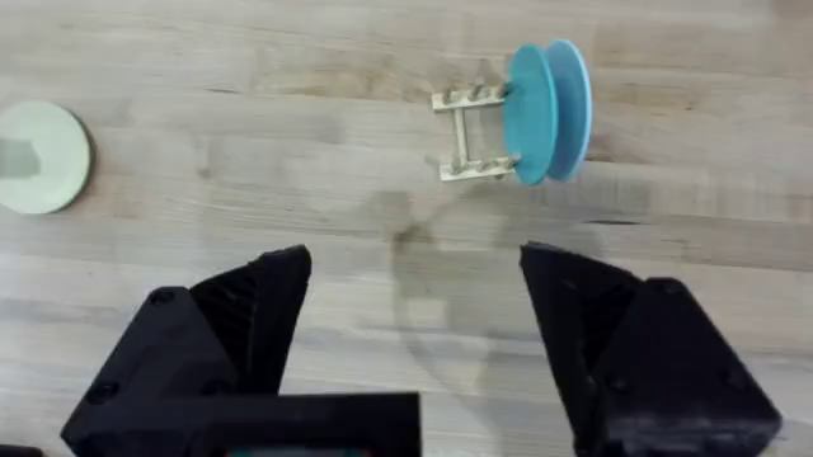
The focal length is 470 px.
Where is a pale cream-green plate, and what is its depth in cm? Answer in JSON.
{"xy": [41, 155], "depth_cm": 47.4}
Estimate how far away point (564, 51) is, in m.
0.353
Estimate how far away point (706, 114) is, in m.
0.444
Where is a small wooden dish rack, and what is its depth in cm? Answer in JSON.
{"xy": [473, 133], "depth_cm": 45.4}
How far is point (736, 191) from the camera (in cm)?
44.2
